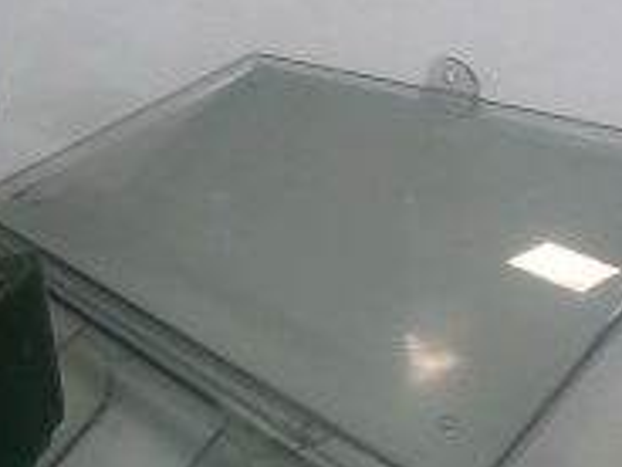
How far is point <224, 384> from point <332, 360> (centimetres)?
5.0

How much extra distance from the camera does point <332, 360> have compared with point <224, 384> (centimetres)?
4.4

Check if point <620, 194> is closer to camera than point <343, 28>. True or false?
True.

